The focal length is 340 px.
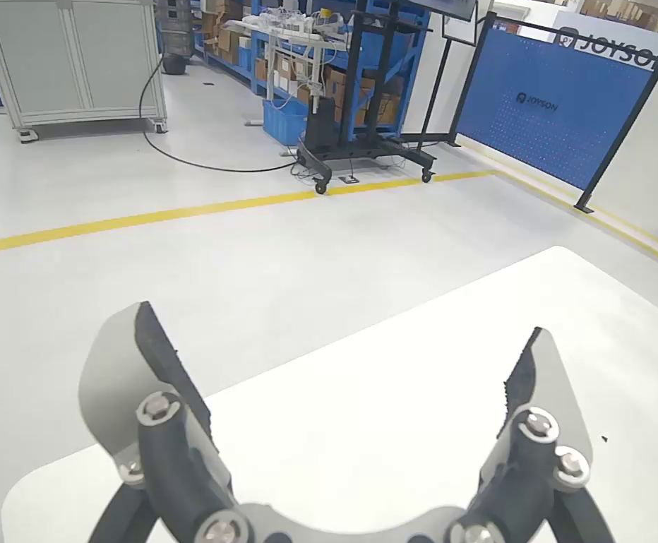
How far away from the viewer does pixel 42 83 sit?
7.468 feet

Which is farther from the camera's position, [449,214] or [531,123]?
[531,123]

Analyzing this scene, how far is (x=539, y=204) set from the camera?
2.76m

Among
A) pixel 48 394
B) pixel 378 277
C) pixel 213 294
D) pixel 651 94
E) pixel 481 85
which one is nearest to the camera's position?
pixel 48 394

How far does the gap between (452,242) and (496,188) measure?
124.6 cm

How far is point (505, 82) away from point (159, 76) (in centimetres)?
295.0

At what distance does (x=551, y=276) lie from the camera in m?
0.65

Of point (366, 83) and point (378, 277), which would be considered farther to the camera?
point (366, 83)

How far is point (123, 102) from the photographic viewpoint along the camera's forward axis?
2612 mm

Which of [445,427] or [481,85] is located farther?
[481,85]

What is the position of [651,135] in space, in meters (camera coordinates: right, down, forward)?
(2.363, -1.022, 2.325)

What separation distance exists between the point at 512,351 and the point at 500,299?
124mm

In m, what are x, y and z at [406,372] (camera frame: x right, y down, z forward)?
(0.092, 0.119, 0.387)

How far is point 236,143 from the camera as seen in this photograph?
2.81 m

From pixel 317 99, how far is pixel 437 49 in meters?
1.46

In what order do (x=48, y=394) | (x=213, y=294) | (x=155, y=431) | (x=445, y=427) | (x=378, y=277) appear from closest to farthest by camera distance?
(x=155, y=431) → (x=445, y=427) → (x=48, y=394) → (x=213, y=294) → (x=378, y=277)

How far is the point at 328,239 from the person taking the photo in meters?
1.82

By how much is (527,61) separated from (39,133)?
12.911 ft

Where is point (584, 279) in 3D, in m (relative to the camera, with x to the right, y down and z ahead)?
(0.531, 0.012, 0.660)

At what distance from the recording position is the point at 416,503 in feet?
0.88

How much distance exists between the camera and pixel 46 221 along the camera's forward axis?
1.66m

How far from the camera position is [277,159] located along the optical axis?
2.67 m

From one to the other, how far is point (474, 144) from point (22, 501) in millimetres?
4169
